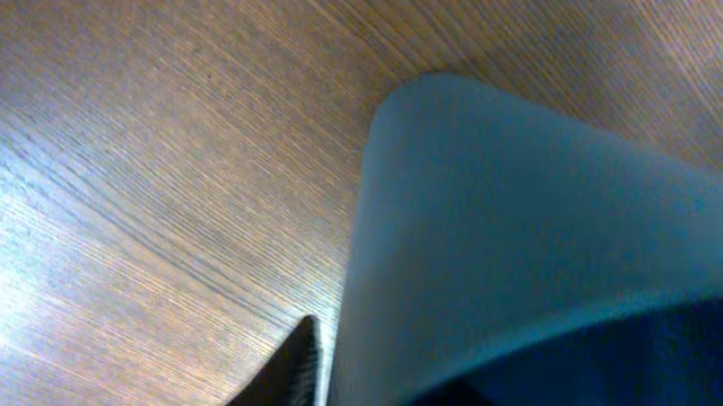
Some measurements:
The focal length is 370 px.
Operator: Estimate the camera's range to the point at <197, 221>. (in inches) Use a full sentence.
Robot: The point at <197, 221> has a depth from the camera of 8.1 inches.
Operator: What is the distance between the point at <298, 221> and the point at <353, 190>, measured point to point, in inches? Use a full sentence.
Robot: The point at <298, 221> and the point at <353, 190> are 1.4 inches apart.
Operator: Which is the more faraway one, the point at <76, 311> or the point at <53, 170>? Use a full sentence.
Robot: Of the point at <76, 311> and the point at <53, 170>, the one sitting further away is the point at <76, 311>.
